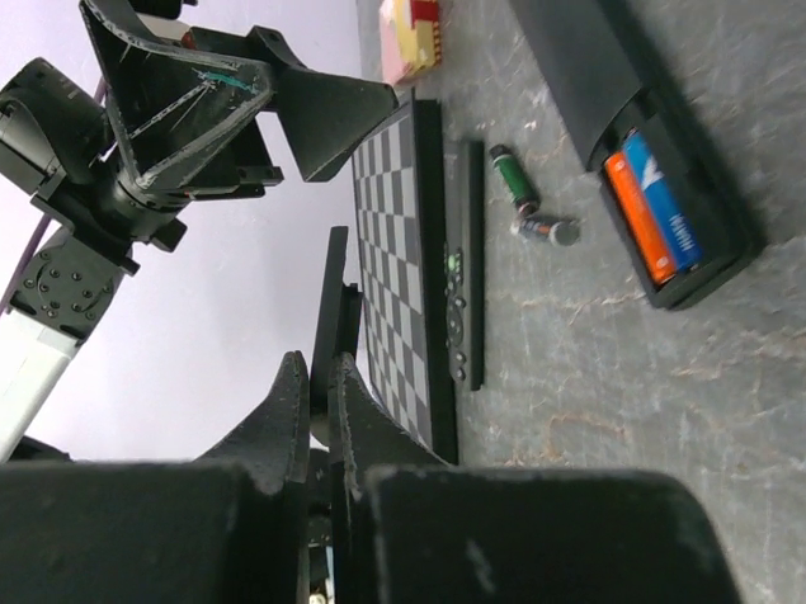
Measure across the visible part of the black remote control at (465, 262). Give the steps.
Actual size: about 14.8 cm
Edge pixels: (465, 140), (465, 385)
Size in pixels = 385 - 140 = 245 px
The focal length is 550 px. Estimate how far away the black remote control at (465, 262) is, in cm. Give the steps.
Distance from the camera = focal length * actual size / size in pixels = 550 * 14.8 / 245 = 33.2 cm
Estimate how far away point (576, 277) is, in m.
0.220
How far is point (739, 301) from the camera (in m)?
0.142
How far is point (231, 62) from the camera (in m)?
0.223
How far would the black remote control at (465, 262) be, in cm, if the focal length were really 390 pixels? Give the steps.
Distance from the camera = focal length * actual size / size in pixels = 390 * 14.8 / 245 = 23.6 cm
